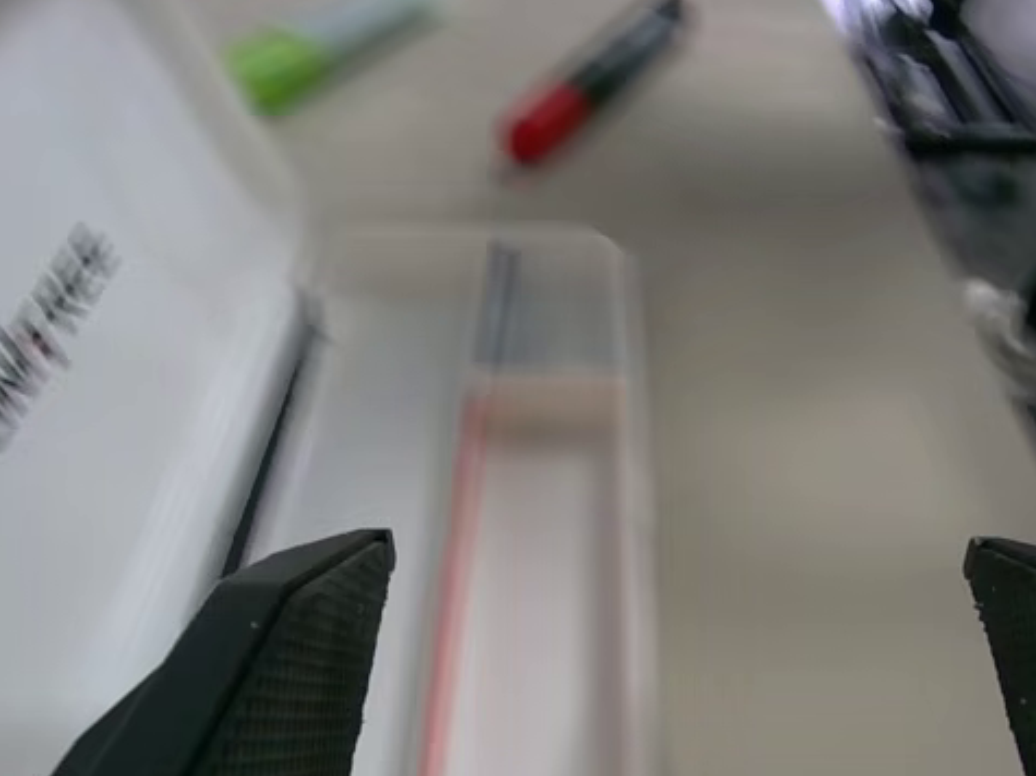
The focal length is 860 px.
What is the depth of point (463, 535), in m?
0.19
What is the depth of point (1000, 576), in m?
0.10
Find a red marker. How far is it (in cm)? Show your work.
Position in the image: (594, 79)
Edges: (575, 58), (614, 100)
Span in the image = √((614 - 575)² + (100 - 58)²) = 57 px
Actual span ≈ 2.0 cm
Distance from the camera = focal length · actual span / span in the image = 860 · 2.0 / 57 = 30.2 cm
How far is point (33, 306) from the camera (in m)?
0.14
